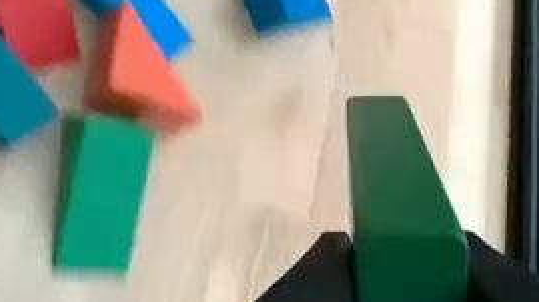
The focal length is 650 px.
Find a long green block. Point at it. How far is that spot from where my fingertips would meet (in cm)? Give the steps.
Where the fingertips would meet: pixel (408, 259), depth ≈ 10.9 cm
Long green block: pixel (106, 143), depth ≈ 24.9 cm
Ahead = object depth - fingertip depth = 24.9 - 10.9 = 14.0 cm
Right of the fingertips ≈ -10.2 cm
Down from the fingertips ≈ -2.1 cm
Total distance = √(ahead² + right² + down²) = √(14.0² + (-10.2)² + (-2.1)²) = 17.4 cm
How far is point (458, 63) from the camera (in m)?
0.457
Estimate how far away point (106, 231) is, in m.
0.251
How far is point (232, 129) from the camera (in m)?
0.314
